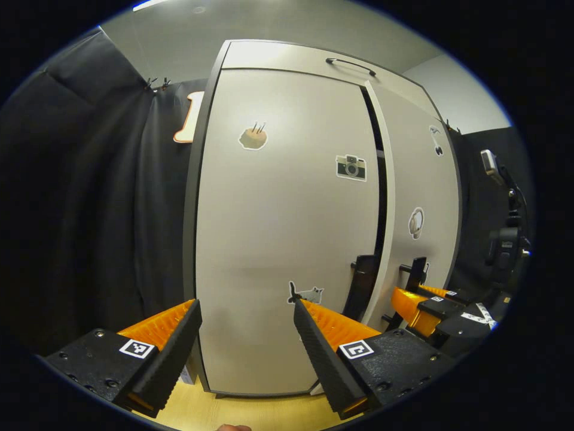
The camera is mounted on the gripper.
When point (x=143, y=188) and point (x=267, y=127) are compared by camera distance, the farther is point (x=143, y=188).
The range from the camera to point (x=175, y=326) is 8.5 centimetres.
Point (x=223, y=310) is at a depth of 22.7 centimetres.
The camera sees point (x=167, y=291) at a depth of 59.3 centimetres.
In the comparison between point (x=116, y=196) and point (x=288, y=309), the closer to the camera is point (x=288, y=309).
